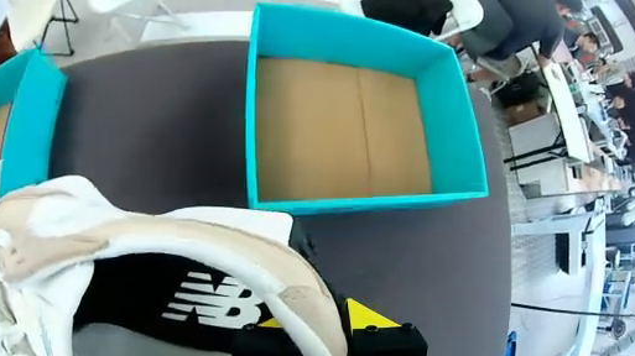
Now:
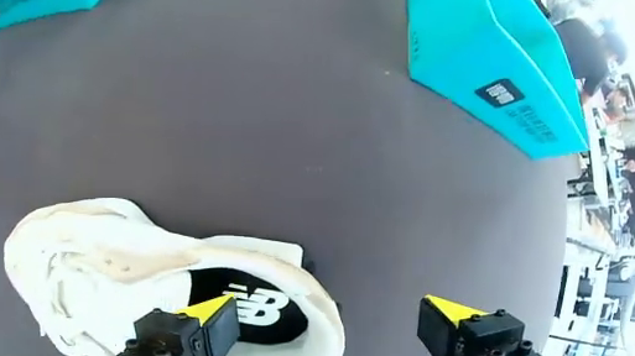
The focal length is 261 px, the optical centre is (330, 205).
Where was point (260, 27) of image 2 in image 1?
hidden
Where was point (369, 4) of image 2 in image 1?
[205, 153]
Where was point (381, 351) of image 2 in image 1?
out of view
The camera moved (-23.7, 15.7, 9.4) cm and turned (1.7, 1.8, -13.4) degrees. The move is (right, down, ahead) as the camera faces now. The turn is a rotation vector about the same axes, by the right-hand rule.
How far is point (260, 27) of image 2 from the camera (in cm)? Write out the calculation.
Same point in image 1: hidden, so can't triangulate
Depth: about 21.8 cm
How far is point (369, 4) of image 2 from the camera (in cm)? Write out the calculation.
Same point in image 1: (205, 153)
Lens distortion: too large to triangulate
Depth: about 27.3 cm
